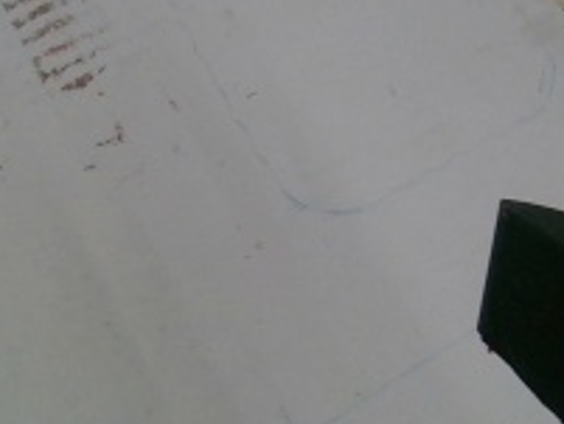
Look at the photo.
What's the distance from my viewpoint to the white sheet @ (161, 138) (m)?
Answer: Close to 0.29 meters.
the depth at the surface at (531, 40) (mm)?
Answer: About 366 millimeters from the camera.
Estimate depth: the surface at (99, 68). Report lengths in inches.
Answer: It's roughly 11 inches from the lens.
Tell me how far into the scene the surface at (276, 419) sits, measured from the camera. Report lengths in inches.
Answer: The depth is 10 inches.
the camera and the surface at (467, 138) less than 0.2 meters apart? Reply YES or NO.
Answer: NO
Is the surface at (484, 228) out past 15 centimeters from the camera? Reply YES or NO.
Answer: YES
